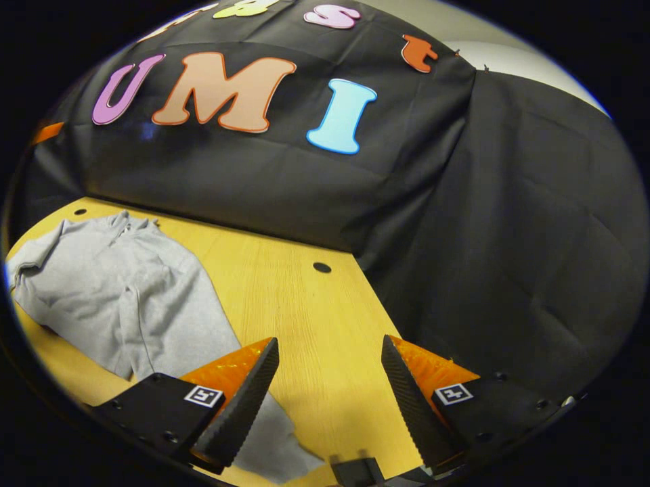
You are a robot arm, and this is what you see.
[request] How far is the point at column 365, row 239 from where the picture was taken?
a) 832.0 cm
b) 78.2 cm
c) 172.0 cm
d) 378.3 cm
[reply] b
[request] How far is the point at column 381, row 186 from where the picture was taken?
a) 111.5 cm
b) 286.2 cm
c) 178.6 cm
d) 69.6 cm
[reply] d
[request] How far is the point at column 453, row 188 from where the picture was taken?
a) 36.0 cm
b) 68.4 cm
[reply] b
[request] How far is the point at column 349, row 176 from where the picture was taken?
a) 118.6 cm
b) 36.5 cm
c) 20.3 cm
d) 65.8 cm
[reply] d
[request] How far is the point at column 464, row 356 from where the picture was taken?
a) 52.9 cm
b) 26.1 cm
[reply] a
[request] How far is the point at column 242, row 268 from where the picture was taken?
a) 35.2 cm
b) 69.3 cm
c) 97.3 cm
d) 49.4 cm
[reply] d
